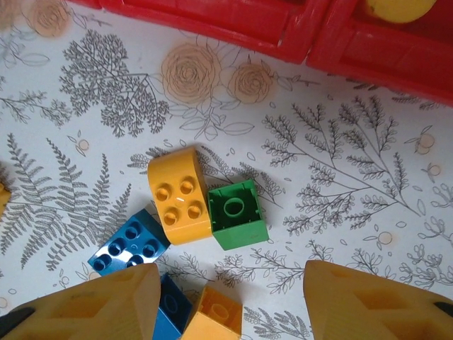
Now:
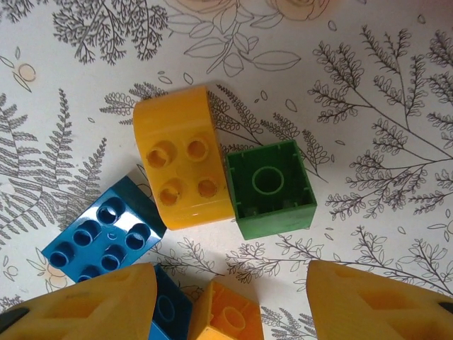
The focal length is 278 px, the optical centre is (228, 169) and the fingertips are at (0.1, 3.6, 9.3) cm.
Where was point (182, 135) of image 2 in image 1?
[177, 179]
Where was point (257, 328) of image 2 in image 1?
[238, 319]
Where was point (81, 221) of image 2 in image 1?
[113, 238]
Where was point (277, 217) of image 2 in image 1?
[238, 229]
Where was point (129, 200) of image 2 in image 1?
[145, 223]
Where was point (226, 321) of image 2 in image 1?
[213, 313]
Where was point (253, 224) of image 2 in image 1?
[223, 235]
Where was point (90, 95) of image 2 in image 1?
[121, 157]
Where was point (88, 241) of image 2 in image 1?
[118, 252]
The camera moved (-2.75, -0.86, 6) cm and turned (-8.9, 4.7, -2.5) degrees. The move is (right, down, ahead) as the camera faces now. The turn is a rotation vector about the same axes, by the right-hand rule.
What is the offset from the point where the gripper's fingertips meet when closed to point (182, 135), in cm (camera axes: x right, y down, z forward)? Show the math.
Same point in image 1: (177, 179)
Lens distortion: small
Without the rotation = (177, 179) rotated by (8.9, -4.7, 2.5) degrees = (153, 133)
Disparity in x = 153 - 182 = -29 px
Pixels from centre = 153 - 228 = -75 px
Depth = (focal length × move right - pixels from centre × move ahead) / disparity = (278 × (-2.75) - (-75) × 6) / (-29) = (-764.5 - (-450)) / (-29) = -314.5 / (-29) = 10.8 cm
Right of the camera = (x - centre x) × depth / focal length = (182 - 228) × 10.8 / 278 = -1.8 cm
Down from the camera = (y - centre y) × depth / focal length = (135 - 169) × 10.8 / 278 = -1.3 cm
From the fingertips = (right, down, depth) - fingertips = (-1.8, -1.3, 10.8) - (0.1, 3.6, 9.3) = (-1.9, -4.9, 1.5) cm
Between the fingers? no
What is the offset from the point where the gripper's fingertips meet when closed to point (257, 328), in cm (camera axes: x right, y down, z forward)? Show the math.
Same point in image 1: (238, 319)
Lens distortion: small
Without the rotation = (238, 319) rotated by (8.9, -4.7, 2.5) degrees = (210, 267)
Disparity in y = 267 - 328 = -61 px
Pixels from centre = 267 - 169 = 98 px
Depth = (focal length × move down - pixels from centre × move ahead) / disparity = (278 × (-0.86) - 98 × 6) / (-61) = (-239.08 - 588) / (-61) = -827.08 / (-61) = 13.6 cm
Right of the camera = (x - centre x) × depth / focal length = (257 - 228) × 13.6 / 278 = 1.4 cm
Down from the camera = (y - centre y) × depth / focal length = (328 - 169) × 13.6 / 278 = 7.8 cm
From the fingertips = (right, down, depth) - fingertips = (1.4, 7.8, 13.6) - (0.1, 3.6, 9.3) = (1.3, 4.2, 4.3) cm
Between the fingers? no
